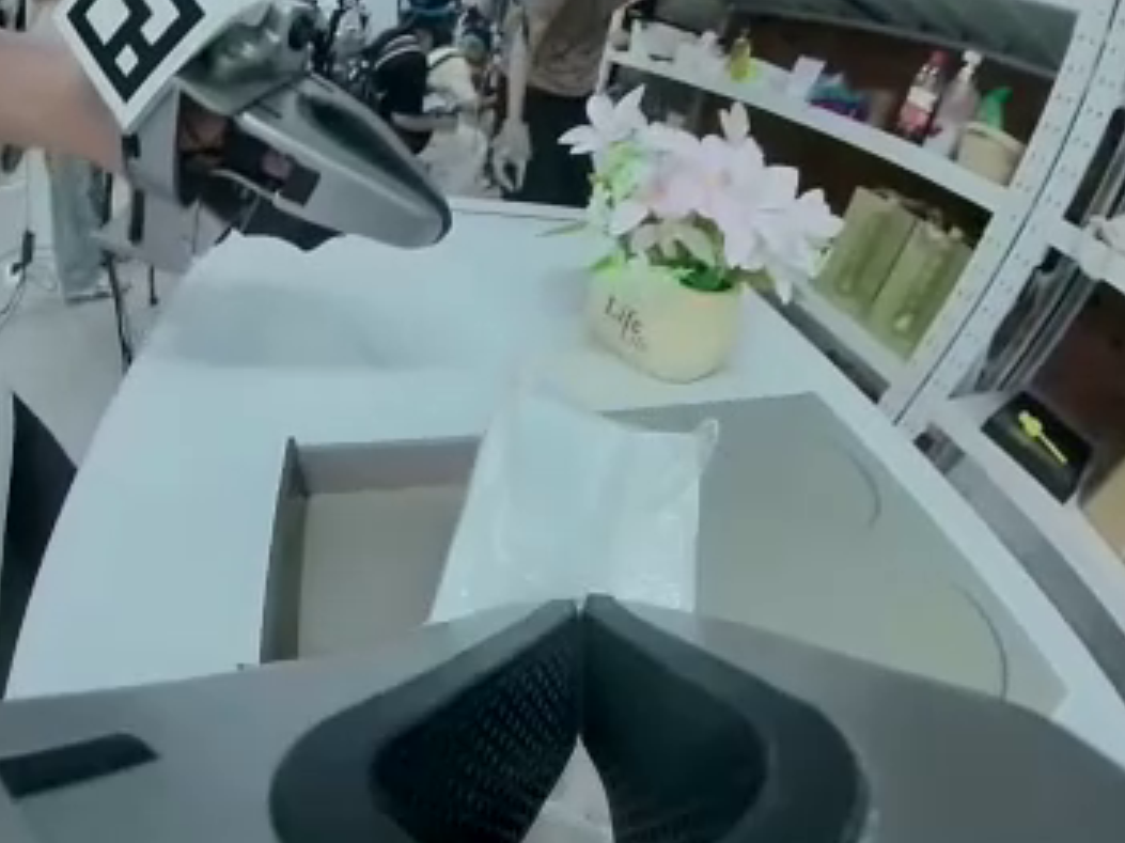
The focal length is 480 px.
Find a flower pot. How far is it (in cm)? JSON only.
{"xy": [665, 328], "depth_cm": 35.9}
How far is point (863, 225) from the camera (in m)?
1.036
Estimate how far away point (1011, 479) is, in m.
0.726
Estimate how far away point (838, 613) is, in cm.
18.0
